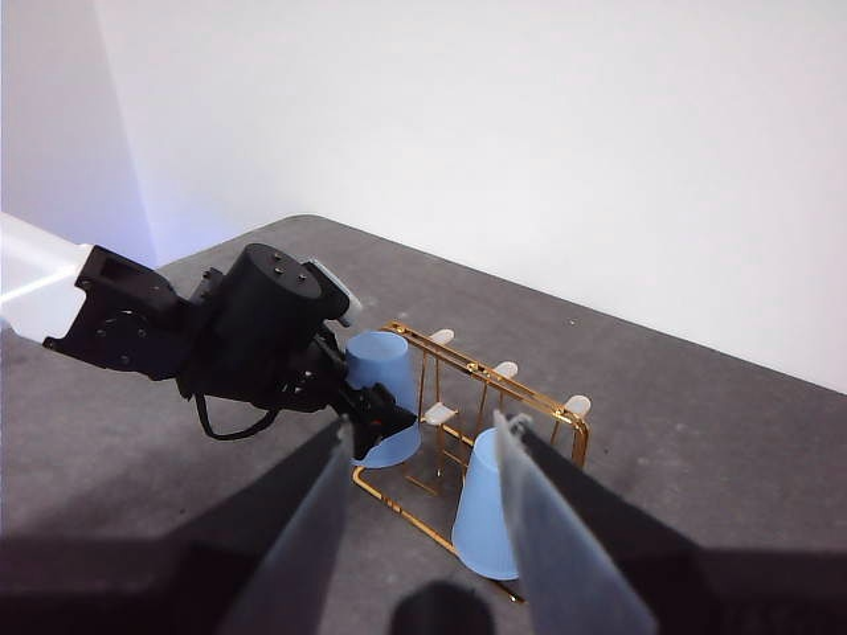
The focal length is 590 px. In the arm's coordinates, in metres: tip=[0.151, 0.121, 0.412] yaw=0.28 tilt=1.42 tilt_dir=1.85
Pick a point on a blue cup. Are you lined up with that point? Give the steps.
Blue cup: pixel (377, 353)
Going straight down, the gripper lands: below the image
Gap right in the image ~ -0.034 m
Gap up in the image ~ 0.274 m
Image right, in the arm's axes = (cos(yaw), sin(yaw)) = (cos(0.28), sin(0.28)) = (0.961, 0.276)
Image up, in the arm's axes = (-sin(yaw), cos(yaw)) = (-0.276, 0.961)
Move = gap right * image right + gap up * image up = -0.034 * (0.961, 0.276) + 0.274 * (-0.276, 0.961) = (-0.108, 0.254) m
Target = tip + move = (0.151, 0.121) + (-0.108, 0.254) = (0.043, 0.375) m
Length of the move = sqrt((-0.108)**2 + 0.254**2) = 0.276 m
Lined up (within 0.02 m)? 0.276 >= 0.02, so no
